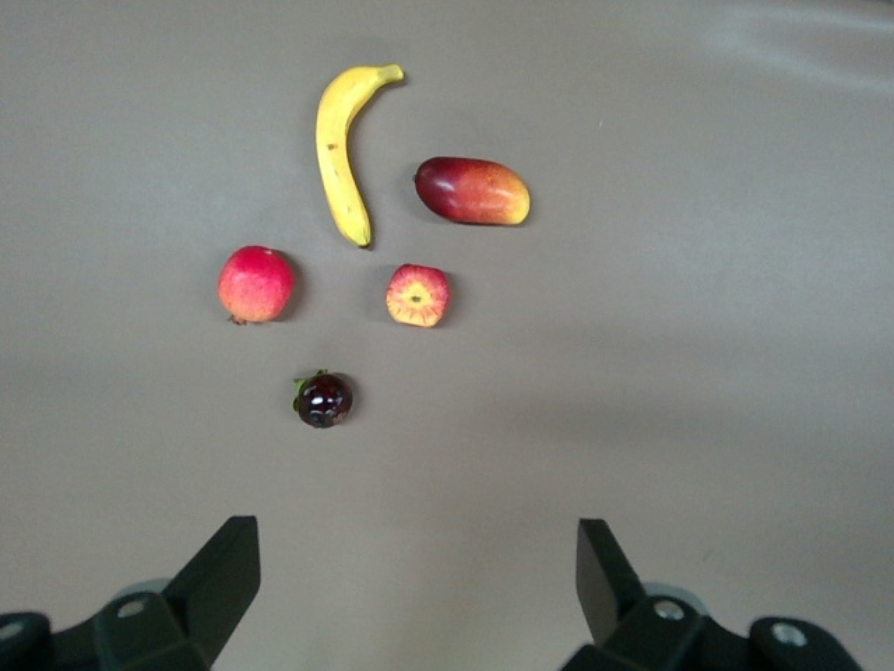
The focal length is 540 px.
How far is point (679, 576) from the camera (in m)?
0.67
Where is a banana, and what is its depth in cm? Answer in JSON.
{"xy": [352, 90], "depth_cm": 55.2}
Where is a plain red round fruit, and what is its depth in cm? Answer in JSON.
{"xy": [256, 280], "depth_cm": 54.8}
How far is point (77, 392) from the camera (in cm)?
62.6
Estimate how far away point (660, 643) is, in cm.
9.5
